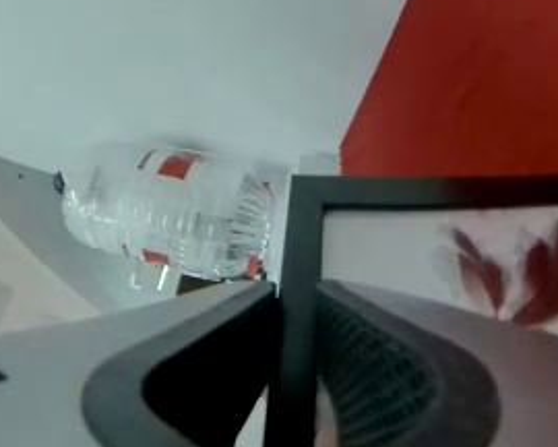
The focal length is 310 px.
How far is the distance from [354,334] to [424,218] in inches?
2.42

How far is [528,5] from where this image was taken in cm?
15.6

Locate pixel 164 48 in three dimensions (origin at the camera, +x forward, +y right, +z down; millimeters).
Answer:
(481, -212, -303)

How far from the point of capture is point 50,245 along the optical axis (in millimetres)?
2015

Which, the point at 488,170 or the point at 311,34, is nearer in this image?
the point at 488,170

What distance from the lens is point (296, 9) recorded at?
1.296ft

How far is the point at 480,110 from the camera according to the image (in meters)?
0.223

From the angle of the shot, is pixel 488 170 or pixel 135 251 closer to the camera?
pixel 488 170

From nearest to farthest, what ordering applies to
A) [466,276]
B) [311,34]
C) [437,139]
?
1. [466,276]
2. [437,139]
3. [311,34]

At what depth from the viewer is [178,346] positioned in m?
0.076

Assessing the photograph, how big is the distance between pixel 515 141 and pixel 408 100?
20.1 centimetres

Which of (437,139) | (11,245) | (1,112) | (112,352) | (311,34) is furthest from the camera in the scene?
(11,245)

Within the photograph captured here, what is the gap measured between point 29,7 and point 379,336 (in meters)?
0.746

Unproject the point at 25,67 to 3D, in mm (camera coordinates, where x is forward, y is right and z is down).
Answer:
(548, -599, -320)

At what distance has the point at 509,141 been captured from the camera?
19.2 centimetres

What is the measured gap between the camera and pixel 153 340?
0.250ft

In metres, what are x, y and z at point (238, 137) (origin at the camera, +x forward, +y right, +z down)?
(0.660, -0.089, -0.184)

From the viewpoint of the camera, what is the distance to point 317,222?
13.2 centimetres

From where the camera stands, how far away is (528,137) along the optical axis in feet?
0.570

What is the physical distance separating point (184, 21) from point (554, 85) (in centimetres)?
51.0

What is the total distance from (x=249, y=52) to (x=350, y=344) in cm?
49.9

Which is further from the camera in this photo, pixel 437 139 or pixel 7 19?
pixel 7 19

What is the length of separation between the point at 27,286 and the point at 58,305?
1.126 ft
